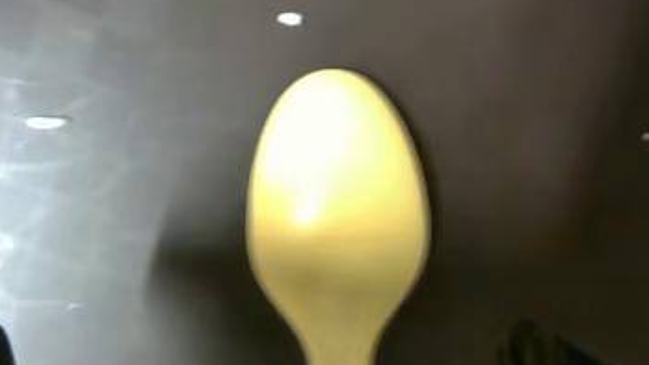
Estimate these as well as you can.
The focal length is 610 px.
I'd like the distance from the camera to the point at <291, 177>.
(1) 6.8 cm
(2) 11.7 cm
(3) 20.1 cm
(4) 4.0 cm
2
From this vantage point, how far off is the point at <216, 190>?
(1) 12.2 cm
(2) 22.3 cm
1
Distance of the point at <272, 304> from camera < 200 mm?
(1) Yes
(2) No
1
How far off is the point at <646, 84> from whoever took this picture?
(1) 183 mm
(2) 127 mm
2
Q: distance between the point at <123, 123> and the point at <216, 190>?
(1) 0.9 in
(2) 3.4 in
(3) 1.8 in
1
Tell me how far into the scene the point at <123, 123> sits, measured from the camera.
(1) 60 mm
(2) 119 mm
2
